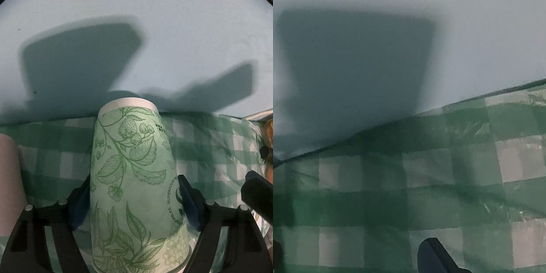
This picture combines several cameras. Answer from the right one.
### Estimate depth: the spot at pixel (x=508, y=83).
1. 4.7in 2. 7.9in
2

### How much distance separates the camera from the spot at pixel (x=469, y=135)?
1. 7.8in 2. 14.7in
1

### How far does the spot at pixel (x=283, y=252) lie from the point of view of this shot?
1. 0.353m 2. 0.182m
2

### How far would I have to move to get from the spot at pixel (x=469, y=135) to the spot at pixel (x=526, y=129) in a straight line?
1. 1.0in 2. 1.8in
2

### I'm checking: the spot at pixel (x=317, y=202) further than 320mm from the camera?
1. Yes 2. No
2

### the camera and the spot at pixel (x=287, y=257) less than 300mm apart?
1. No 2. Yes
2

